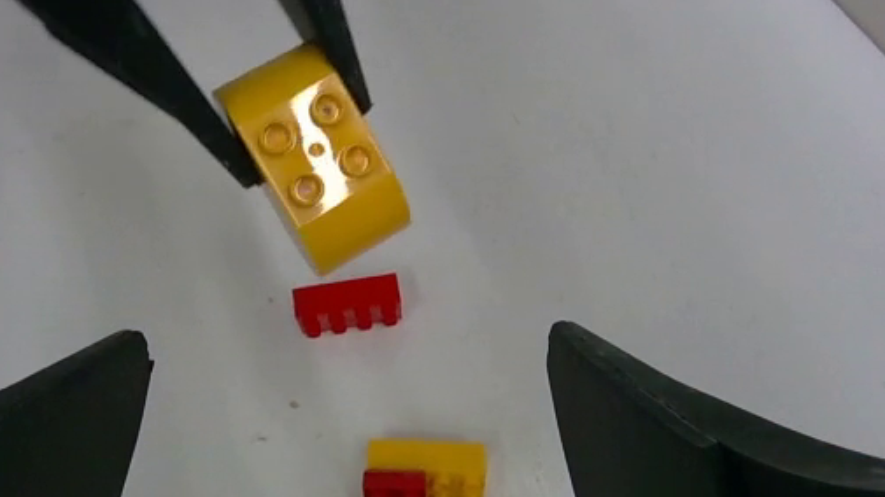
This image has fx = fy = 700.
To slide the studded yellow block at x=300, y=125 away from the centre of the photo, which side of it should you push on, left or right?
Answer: right
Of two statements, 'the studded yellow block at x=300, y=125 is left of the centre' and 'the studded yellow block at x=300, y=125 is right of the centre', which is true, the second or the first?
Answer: the first
